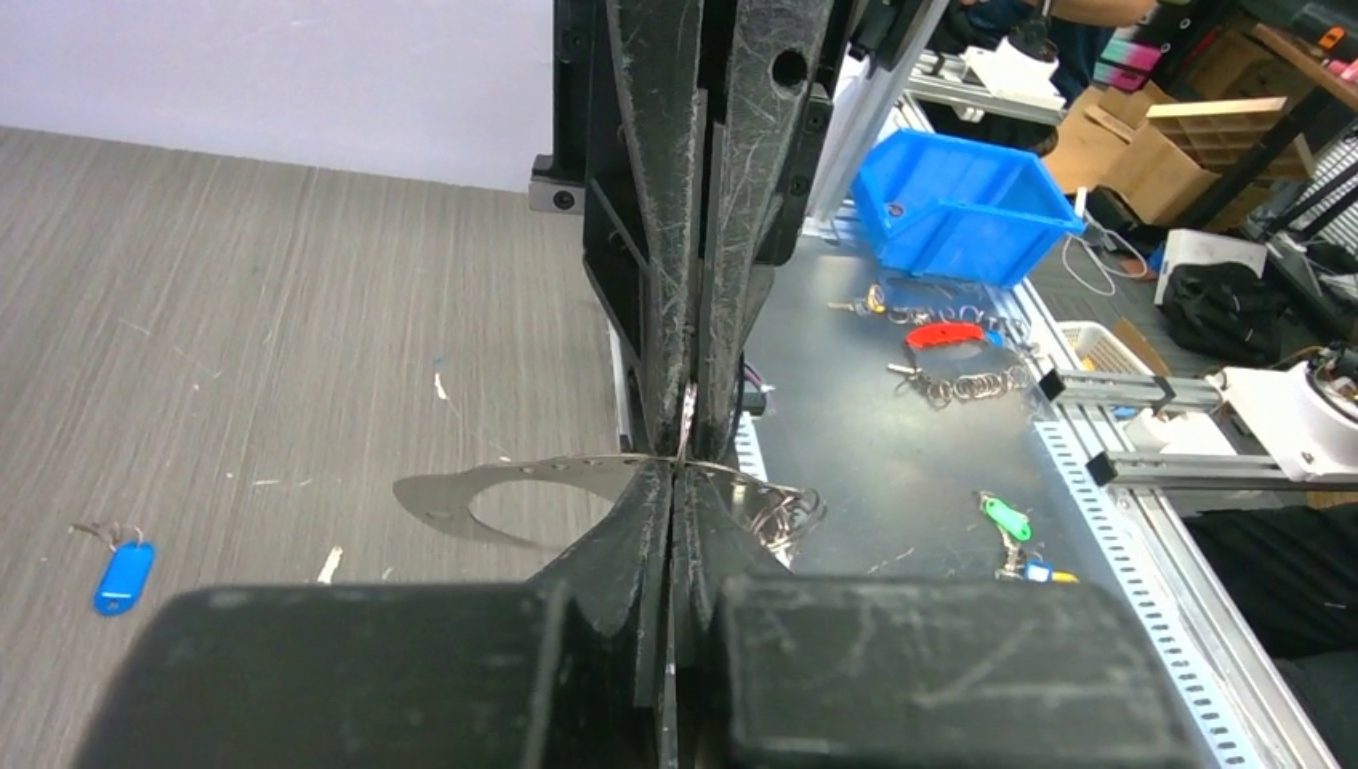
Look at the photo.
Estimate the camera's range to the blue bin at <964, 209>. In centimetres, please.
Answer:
I'd estimate 78.7 centimetres.
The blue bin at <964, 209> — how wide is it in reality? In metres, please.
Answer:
About 0.185 metres across.
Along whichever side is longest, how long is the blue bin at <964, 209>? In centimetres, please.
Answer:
About 27.0 centimetres.
